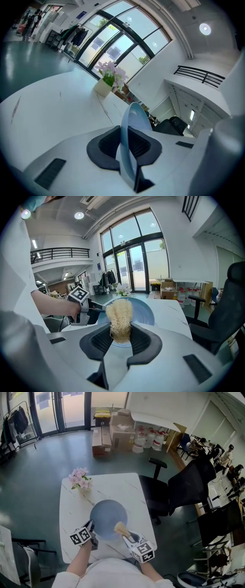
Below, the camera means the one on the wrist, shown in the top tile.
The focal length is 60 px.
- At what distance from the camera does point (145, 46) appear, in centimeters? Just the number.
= 198.7
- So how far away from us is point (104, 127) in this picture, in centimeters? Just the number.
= 19.0
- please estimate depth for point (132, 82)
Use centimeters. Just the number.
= 244.8
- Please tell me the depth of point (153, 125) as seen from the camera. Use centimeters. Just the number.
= 337.6
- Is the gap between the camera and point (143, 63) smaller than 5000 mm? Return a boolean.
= True
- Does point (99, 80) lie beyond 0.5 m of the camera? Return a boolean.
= False
